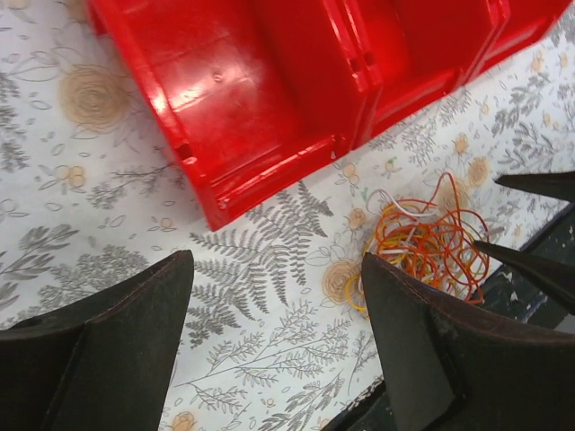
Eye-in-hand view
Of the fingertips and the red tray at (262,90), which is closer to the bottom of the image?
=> The fingertips are nearer the bottom of the image than the red tray at (262,90).
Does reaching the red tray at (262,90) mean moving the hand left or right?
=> Going by the photo, left.
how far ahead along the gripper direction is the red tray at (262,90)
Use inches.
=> Looks like 6.3 inches.
